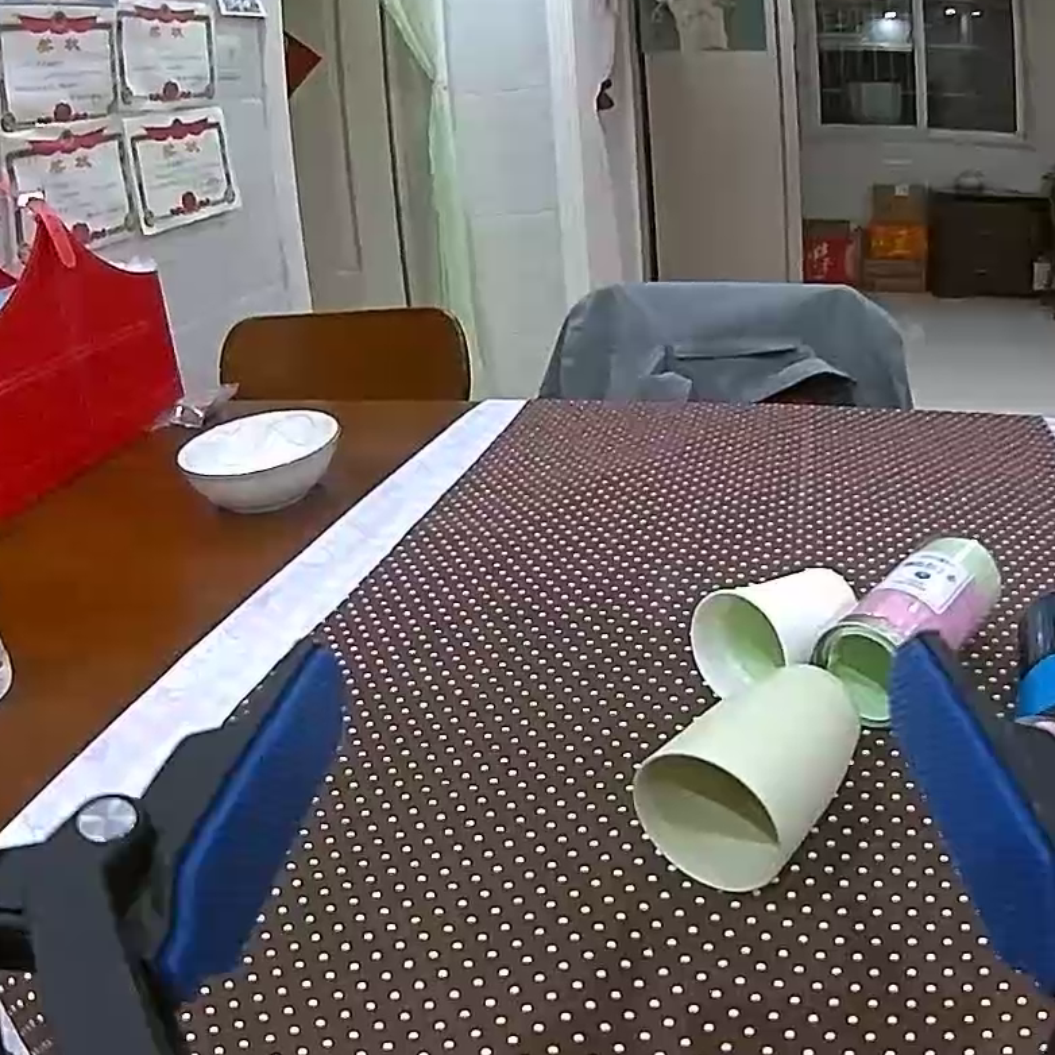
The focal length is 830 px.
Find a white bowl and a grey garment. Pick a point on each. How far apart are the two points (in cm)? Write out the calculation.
White bowl: at (234, 472), depth ≈ 70.8 cm
Grey garment: at (653, 339), depth ≈ 119.1 cm
Difference across the image ≈ 44.2 cm
Depth difference = 119.1 - 70.8 = 48.3 cm
Straight-line distance = √(difference across the image² + depth difference²) = √(44.2² + 48.3²) = 65.5 cm
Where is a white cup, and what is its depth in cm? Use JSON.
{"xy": [735, 760], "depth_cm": 32.6}
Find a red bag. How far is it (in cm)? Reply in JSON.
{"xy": [68, 375], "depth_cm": 84.9}
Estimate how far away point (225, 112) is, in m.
1.40
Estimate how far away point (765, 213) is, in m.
3.93
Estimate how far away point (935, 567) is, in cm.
46.7
